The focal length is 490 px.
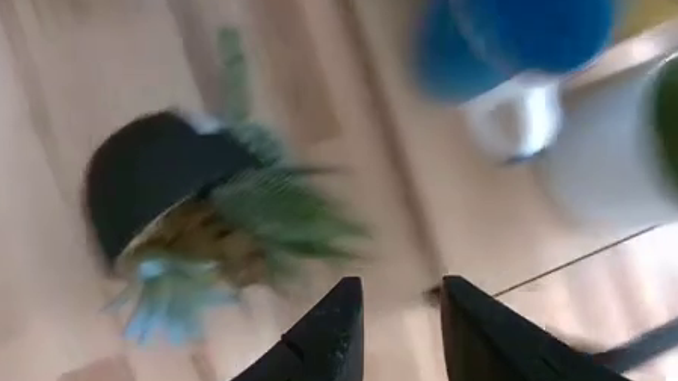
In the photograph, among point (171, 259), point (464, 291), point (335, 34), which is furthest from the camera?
point (335, 34)

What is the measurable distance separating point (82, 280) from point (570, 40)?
1.009ft

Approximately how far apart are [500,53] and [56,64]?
0.269 m

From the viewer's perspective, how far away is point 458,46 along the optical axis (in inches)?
9.16

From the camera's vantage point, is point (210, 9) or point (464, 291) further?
point (210, 9)

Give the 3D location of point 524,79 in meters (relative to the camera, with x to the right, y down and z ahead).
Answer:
(0.086, -0.051, 0.225)

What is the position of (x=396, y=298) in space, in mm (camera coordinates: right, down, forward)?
(42, 78, 348)

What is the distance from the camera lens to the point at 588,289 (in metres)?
0.382

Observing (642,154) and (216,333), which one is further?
(216,333)

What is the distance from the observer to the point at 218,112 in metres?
0.335

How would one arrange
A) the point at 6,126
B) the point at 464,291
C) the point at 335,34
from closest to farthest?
the point at 464,291 < the point at 6,126 < the point at 335,34

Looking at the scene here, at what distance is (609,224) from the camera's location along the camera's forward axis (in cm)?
31.3

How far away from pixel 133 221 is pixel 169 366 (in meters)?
0.119

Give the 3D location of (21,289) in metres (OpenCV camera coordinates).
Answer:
(-0.192, 0.060, 0.299)

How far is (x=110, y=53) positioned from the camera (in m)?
0.325

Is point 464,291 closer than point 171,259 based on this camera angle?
Yes

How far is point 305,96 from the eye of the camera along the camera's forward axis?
350 millimetres

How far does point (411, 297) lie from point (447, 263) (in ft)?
0.174

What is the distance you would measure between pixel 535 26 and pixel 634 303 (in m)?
0.278

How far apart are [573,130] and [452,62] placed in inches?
4.32

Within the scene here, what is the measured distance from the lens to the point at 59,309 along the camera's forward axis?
0.992ft

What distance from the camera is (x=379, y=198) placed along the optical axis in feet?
1.160

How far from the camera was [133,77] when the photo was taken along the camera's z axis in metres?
0.327
